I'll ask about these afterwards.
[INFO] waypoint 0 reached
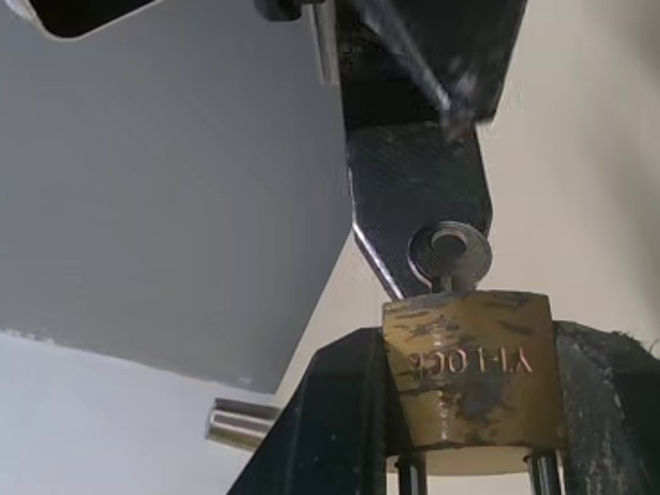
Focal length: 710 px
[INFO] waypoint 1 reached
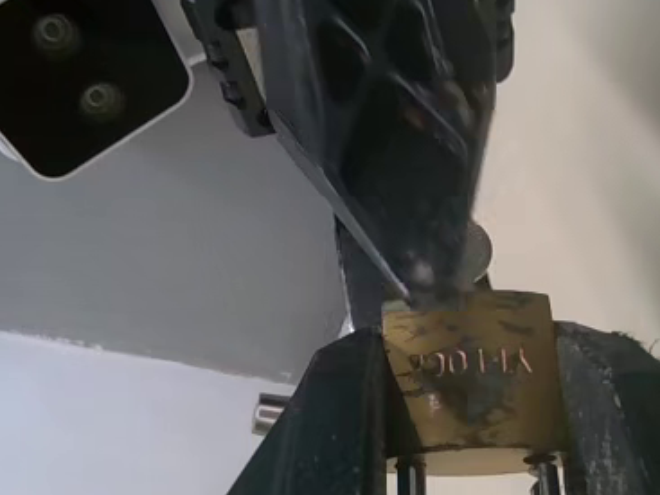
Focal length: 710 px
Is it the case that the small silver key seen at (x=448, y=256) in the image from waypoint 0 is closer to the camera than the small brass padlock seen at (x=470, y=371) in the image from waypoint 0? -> Nope
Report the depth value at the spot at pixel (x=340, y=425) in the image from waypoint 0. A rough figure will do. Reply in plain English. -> Roughly 3 in from the viewpoint.
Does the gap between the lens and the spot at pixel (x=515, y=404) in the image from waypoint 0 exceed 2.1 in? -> Yep
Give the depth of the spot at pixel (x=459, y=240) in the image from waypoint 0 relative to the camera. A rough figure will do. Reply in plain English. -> Close to 5 in.
